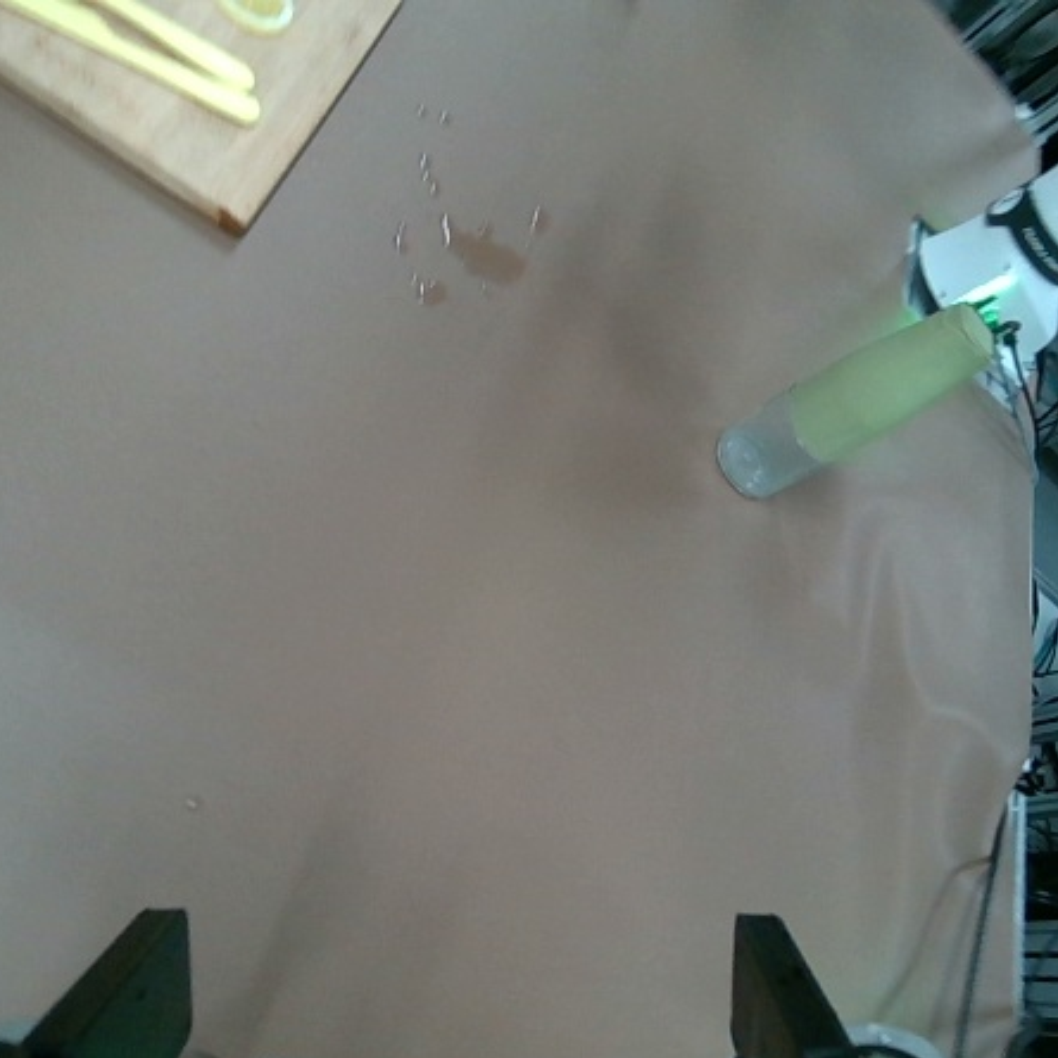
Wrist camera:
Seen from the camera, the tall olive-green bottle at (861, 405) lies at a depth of 69.5 cm.
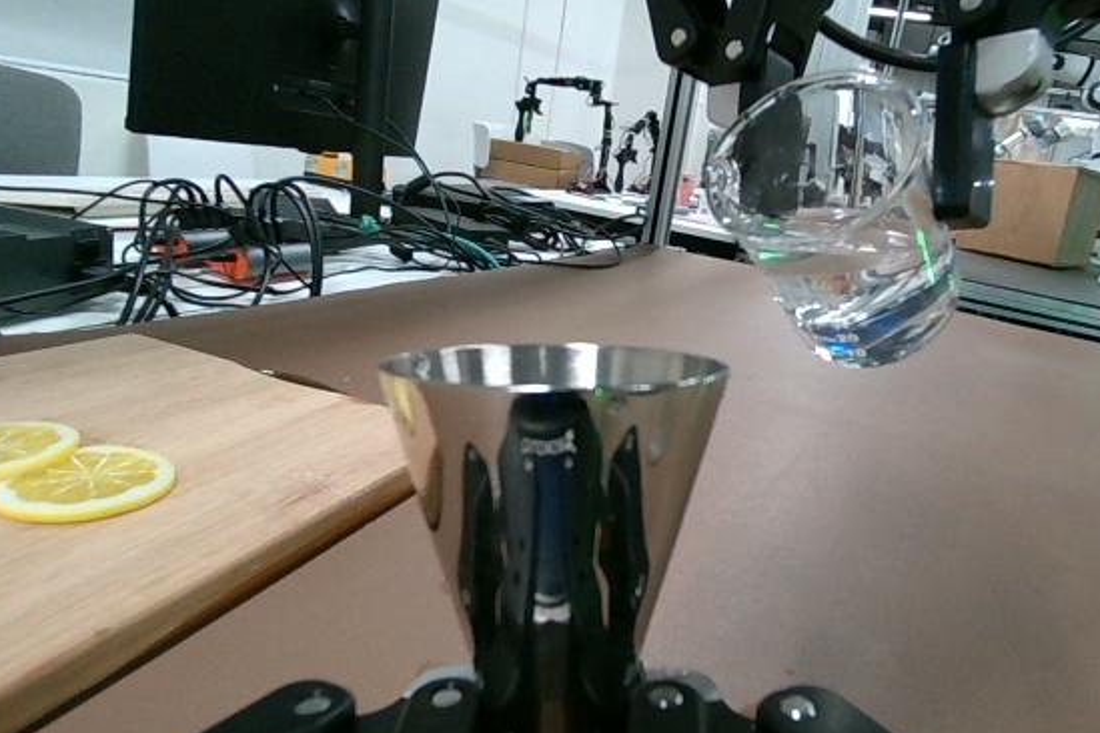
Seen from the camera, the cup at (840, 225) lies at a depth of 23.7 cm.
